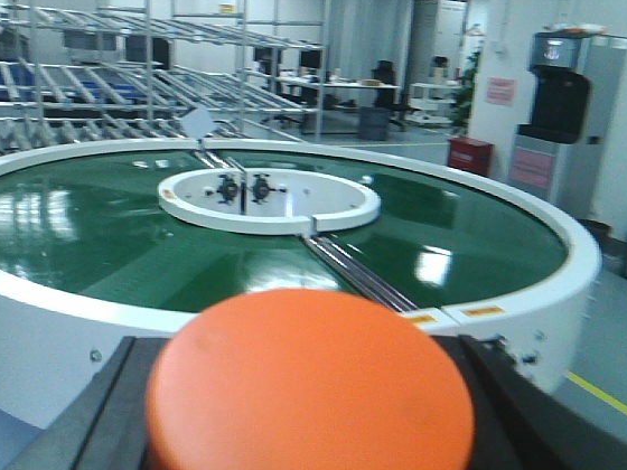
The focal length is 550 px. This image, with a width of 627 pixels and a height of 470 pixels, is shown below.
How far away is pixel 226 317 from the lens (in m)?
0.094

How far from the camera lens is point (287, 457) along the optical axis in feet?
0.236

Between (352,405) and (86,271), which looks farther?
(86,271)

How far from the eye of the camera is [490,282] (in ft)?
3.747

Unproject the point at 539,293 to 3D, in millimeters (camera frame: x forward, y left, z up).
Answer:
(1015, -407, -106)

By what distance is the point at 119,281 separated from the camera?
3.274ft

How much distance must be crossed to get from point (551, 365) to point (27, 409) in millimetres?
907

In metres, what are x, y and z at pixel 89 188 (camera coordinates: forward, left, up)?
(1.530, 0.627, 0.130)

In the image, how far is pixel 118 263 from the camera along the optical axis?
107.1cm

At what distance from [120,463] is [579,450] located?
0.219 ft

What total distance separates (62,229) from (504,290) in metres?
0.946

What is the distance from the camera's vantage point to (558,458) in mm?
80

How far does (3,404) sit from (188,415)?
98.1cm

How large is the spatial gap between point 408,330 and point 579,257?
1.262 metres

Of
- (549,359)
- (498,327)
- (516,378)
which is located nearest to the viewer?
(516,378)

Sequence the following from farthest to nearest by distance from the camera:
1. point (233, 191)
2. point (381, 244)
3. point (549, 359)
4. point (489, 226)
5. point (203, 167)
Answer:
1. point (203, 167)
2. point (233, 191)
3. point (489, 226)
4. point (381, 244)
5. point (549, 359)

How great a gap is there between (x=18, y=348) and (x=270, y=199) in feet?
3.417

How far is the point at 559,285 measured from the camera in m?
1.061

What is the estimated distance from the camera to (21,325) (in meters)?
0.822

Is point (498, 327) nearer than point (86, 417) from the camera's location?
No

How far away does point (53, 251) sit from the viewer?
3.612 feet

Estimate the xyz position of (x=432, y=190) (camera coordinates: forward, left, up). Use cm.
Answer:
(184.6, -39.6, 14.7)

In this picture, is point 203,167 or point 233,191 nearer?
point 233,191
